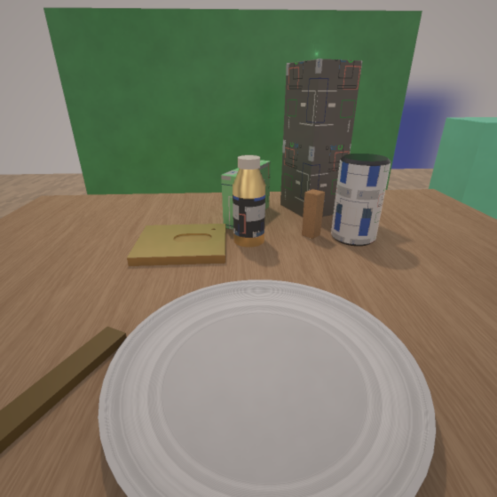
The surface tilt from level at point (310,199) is 90°.
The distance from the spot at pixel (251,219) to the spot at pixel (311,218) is 0.096 m.
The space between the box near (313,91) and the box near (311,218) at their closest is 0.052 m.
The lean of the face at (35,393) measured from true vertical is 90°.
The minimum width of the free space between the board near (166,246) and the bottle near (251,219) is 0.012 m.
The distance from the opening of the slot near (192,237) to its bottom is 0.003 m.
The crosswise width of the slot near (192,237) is 0.031 m.
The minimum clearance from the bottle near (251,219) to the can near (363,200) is 0.104 m.
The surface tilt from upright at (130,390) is 69°.
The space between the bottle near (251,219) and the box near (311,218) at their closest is 0.061 m.
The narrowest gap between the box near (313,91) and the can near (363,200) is 0.061 m.
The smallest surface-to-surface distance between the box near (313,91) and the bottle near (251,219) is 0.109 m.
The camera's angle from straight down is 64°.
